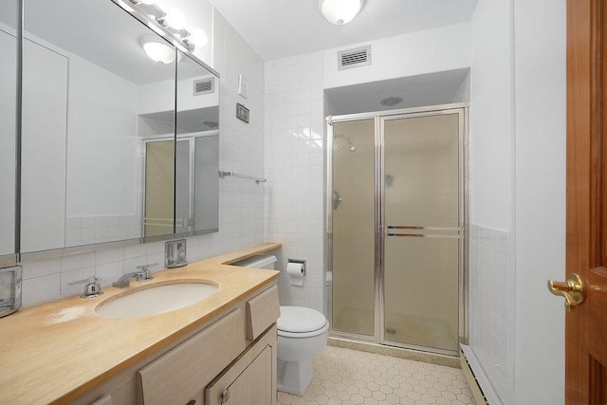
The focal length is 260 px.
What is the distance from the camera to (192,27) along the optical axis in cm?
159

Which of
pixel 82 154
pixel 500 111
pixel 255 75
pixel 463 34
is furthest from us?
pixel 255 75

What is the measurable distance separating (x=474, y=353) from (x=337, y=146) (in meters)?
1.80

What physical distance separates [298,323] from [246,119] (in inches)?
61.7

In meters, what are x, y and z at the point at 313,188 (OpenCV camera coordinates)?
(0.09, -0.12, 2.24)

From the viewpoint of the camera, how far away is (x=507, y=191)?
125 cm

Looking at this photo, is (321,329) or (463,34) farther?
(463,34)

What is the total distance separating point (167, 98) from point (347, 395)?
1.99 metres

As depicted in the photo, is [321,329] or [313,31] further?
[313,31]

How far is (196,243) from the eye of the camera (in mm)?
1609

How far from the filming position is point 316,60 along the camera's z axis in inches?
89.2

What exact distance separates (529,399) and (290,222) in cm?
175

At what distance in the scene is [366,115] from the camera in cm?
215

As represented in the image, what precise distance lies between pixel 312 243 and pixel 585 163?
179 centimetres

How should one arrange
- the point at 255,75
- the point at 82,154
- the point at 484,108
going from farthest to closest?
1. the point at 255,75
2. the point at 484,108
3. the point at 82,154

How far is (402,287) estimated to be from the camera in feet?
6.73

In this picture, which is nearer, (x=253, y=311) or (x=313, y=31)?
(x=253, y=311)

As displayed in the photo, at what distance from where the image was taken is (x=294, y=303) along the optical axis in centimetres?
229

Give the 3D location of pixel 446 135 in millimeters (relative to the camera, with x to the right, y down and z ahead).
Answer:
(1087, -513, 1967)

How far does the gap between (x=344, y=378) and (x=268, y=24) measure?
2565 mm

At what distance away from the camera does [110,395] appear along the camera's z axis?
0.54m

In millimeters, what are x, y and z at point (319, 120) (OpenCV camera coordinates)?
(136, -707, 2240)

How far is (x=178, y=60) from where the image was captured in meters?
1.42
